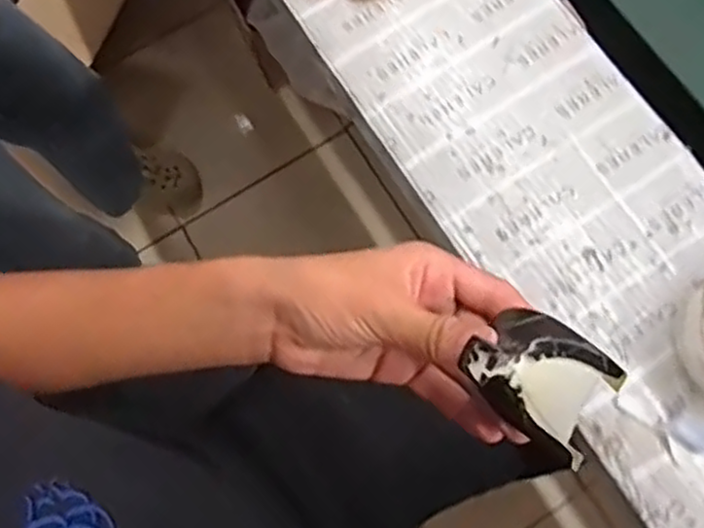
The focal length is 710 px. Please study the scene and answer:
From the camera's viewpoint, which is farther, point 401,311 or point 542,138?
point 542,138

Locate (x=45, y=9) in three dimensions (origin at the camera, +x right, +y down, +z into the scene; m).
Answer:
(-0.551, -0.457, 1.222)

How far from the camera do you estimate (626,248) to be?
0.546 metres

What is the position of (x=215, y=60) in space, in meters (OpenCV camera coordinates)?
(-0.311, -0.463, 1.567)

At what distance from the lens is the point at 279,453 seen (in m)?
0.583

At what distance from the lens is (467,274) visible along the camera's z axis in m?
0.359

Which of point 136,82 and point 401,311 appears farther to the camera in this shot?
point 136,82

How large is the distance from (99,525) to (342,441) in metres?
0.339

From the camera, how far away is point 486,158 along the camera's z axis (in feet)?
1.841

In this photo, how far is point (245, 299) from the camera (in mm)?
365

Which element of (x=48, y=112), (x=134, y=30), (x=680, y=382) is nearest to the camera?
(x=680, y=382)

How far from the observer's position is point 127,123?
159.5cm

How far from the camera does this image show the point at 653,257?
1.783ft

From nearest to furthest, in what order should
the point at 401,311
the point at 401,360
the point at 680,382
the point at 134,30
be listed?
the point at 401,311
the point at 401,360
the point at 680,382
the point at 134,30

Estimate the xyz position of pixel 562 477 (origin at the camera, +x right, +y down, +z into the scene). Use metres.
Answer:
(0.269, 0.270, 0.959)

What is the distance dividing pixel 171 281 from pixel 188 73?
4.305ft

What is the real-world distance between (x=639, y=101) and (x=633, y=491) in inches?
11.50

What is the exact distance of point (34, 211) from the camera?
0.754 meters

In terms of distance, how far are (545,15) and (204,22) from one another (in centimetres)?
112.1

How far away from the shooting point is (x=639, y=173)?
556 millimetres

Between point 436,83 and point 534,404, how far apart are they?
1.083ft

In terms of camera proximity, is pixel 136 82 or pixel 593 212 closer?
pixel 593 212

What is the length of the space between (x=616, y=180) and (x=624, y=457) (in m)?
0.204
